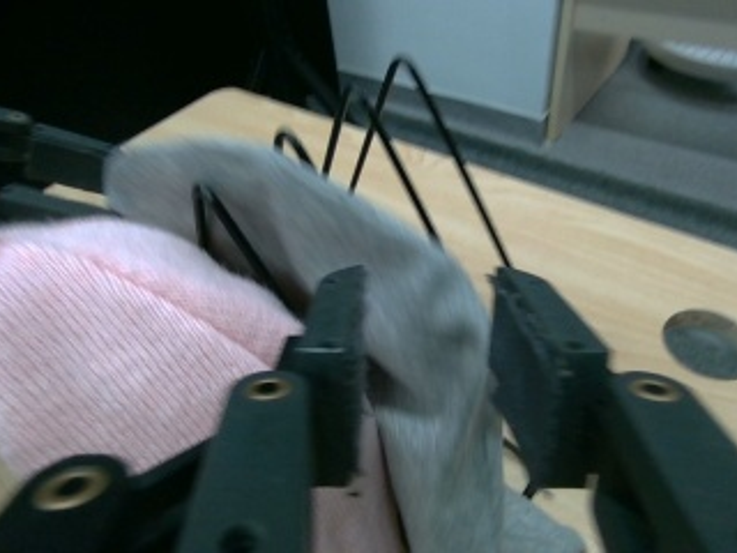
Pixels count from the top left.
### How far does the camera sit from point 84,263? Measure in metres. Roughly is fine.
0.11 metres

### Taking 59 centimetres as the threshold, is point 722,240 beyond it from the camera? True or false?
true

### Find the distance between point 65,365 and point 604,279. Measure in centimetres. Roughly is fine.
31 centimetres

